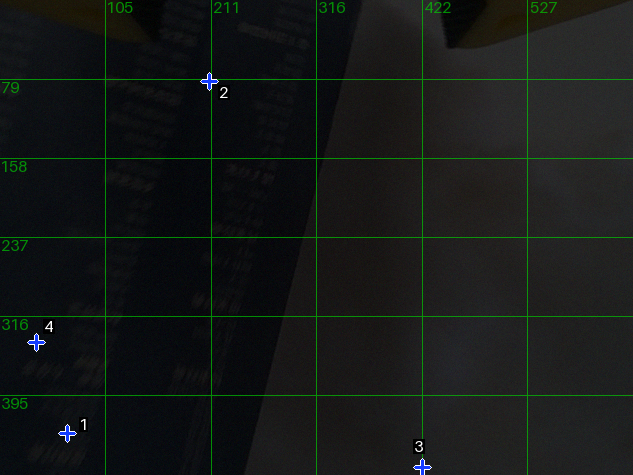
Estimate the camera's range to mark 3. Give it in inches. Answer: ~6.2 inches
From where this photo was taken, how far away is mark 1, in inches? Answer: ~4.4 inches
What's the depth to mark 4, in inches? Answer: ~4.3 inches
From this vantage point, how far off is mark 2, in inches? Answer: ~4.5 inches
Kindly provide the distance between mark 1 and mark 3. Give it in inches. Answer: ~3.9 inches
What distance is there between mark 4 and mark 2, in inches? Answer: ~2.6 inches
